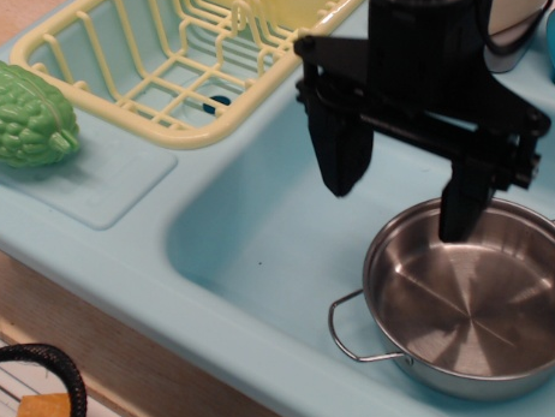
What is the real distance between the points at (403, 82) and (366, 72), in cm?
2.0
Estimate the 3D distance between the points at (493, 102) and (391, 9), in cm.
5.5
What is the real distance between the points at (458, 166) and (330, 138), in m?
0.055
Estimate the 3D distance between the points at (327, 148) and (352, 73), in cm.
3.9
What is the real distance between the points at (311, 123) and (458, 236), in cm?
7.3
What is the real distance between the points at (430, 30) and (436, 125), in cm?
5.0
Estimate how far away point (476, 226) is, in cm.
28.0
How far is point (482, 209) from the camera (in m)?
0.271
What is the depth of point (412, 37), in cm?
24.2
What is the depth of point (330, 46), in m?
0.283
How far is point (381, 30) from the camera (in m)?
0.247
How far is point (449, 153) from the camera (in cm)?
27.4
